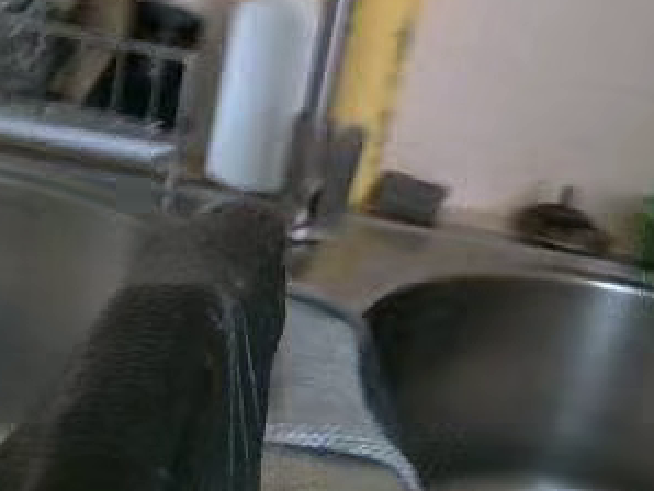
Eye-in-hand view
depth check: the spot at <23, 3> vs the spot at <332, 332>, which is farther The spot at <23, 3>.
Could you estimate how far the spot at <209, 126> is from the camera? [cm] 58.3 cm.
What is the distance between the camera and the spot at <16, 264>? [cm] 54.2 cm.
